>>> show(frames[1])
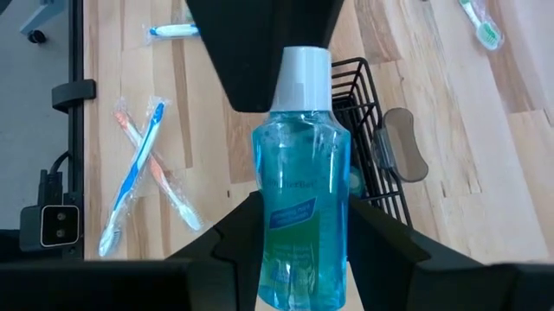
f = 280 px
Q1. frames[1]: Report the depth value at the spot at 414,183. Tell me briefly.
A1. Maybe 30.1cm.

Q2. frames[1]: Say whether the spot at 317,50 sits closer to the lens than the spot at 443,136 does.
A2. yes

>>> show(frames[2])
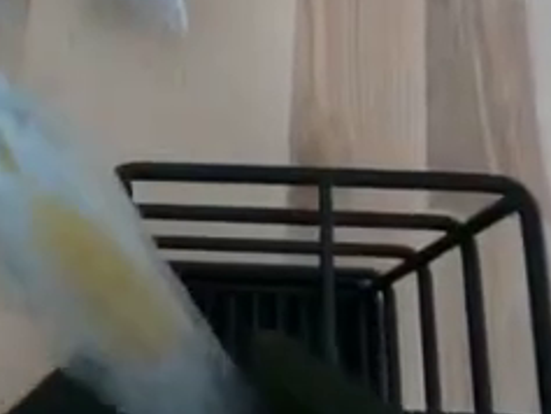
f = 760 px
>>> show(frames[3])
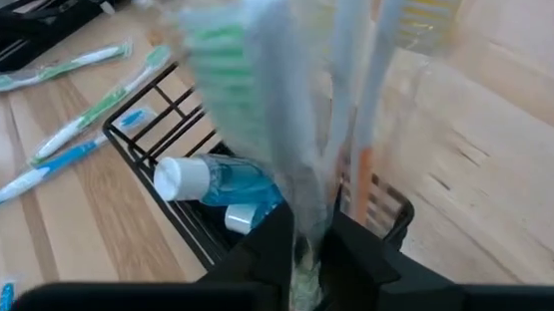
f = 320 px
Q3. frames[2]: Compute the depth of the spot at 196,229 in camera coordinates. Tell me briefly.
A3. Looks like 22.8cm.

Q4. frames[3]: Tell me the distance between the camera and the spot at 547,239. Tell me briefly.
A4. It's 18.9cm away.

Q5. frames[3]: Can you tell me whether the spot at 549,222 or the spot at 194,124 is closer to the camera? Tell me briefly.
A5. The spot at 549,222 is nearer the lens.

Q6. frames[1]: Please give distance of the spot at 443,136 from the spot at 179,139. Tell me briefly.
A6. It's about 30.4cm.

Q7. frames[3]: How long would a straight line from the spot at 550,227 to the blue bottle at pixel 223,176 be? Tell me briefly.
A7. Roughly 19.6cm.

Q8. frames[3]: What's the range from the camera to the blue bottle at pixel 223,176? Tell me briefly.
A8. Roughly 18.2cm.

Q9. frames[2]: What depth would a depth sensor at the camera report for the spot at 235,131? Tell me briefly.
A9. The depth is 24.1cm.

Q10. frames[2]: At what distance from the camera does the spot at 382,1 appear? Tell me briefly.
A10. 26.6cm, roughly.

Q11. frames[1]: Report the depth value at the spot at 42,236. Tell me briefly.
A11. Approximately 28.4cm.

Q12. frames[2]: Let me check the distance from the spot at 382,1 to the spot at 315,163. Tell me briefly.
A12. ~6.4cm

